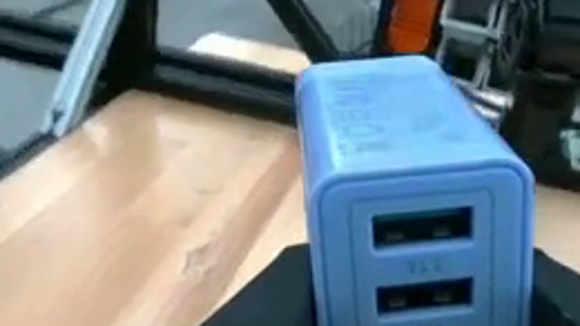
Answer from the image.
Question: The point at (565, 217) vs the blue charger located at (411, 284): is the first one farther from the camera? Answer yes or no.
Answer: yes

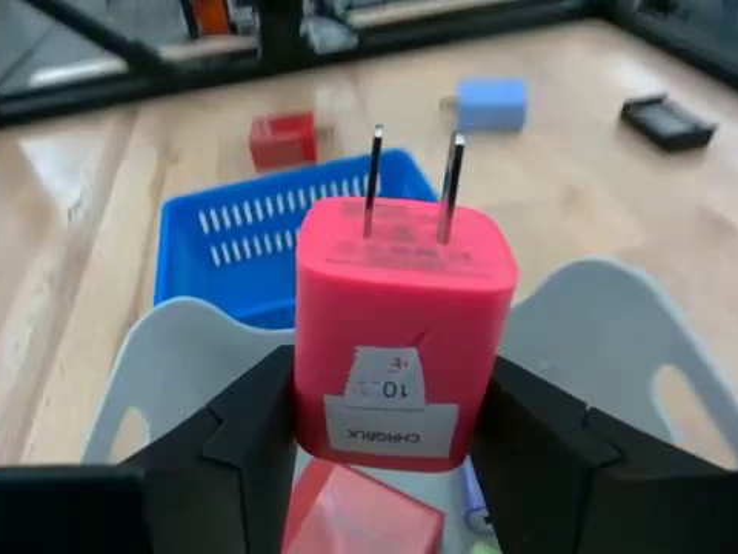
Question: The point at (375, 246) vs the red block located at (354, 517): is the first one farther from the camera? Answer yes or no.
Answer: no

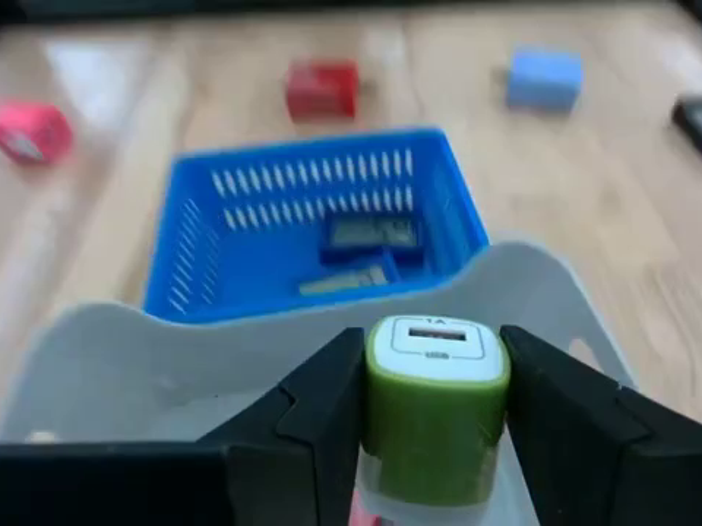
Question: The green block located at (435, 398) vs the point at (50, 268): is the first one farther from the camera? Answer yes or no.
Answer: no

